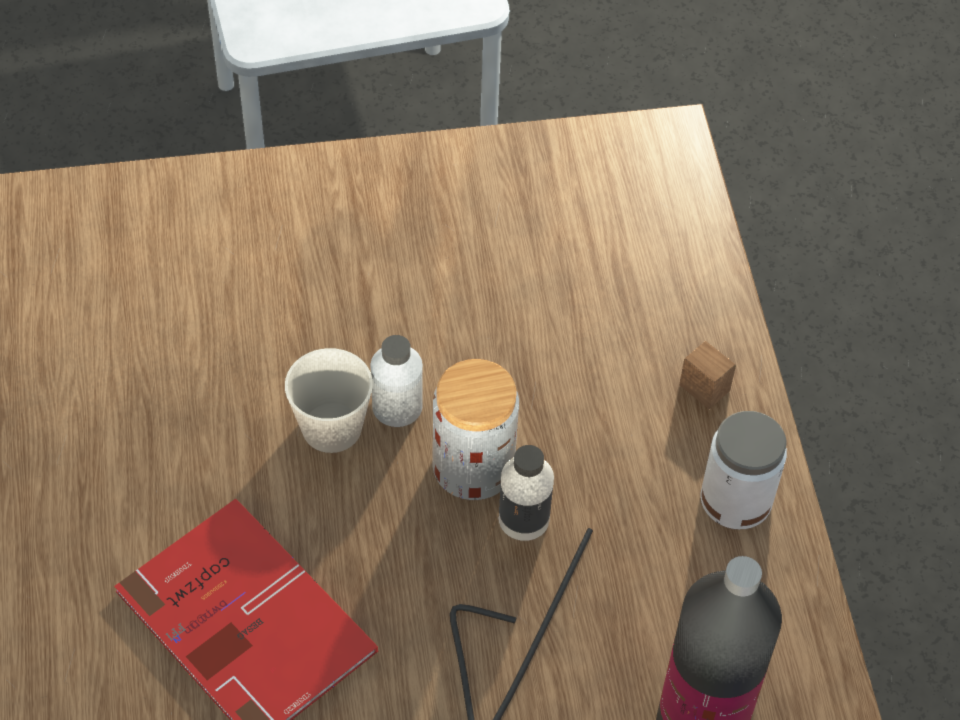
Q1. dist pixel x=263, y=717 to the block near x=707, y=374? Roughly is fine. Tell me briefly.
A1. That's roughly 59 centimeters.

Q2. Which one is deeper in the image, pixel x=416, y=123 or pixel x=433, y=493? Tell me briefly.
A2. Pixel x=416, y=123.

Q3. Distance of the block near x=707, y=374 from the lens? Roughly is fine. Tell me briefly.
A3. It's about 206 centimeters away.

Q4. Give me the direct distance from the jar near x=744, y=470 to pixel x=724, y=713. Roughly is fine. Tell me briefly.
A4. That's roughly 27 centimeters.

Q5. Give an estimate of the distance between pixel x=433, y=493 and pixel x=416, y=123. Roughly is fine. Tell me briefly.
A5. Around 149 centimeters.

